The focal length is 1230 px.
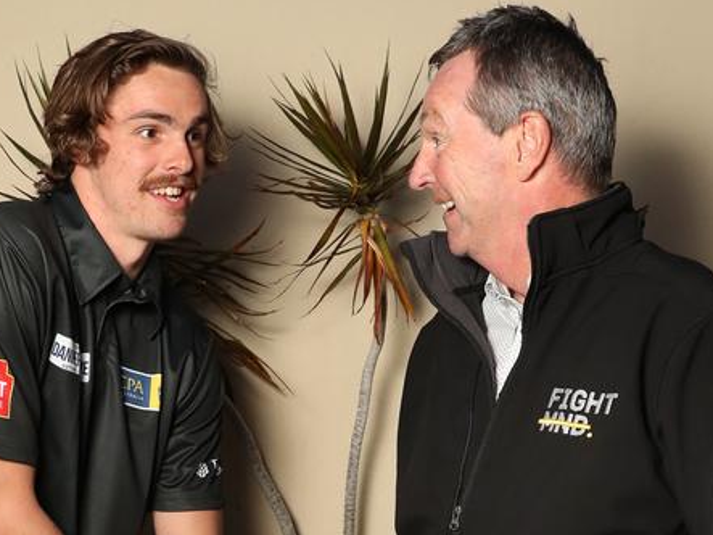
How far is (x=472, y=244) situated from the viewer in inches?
90.2

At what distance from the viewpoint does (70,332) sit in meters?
2.54

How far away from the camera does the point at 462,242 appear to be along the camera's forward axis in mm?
2307

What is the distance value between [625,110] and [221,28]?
120cm

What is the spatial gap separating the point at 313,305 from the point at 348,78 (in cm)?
67

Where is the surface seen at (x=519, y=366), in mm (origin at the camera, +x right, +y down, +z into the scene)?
(278, 169, 2113)

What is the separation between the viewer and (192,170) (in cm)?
274

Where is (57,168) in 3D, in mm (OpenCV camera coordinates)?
(-678, -224, 2788)

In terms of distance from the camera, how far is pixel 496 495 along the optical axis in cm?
206

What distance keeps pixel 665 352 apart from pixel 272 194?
1.90m

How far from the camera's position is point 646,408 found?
6.33 feet

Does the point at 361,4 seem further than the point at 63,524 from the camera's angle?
Yes

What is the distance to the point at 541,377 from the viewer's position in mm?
2064

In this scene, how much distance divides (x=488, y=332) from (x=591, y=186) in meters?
0.36

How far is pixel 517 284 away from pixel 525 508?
45 cm

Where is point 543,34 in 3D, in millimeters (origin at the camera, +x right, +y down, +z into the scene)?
(339, -422, 2243)

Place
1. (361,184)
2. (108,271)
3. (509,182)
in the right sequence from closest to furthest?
(509,182), (108,271), (361,184)

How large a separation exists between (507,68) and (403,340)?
1463 mm

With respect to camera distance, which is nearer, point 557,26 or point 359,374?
point 557,26

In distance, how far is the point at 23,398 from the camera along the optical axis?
93.4 inches

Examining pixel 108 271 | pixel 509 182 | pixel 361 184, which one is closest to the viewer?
pixel 509 182

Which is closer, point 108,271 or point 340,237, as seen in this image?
point 108,271

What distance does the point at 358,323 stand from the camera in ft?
11.8
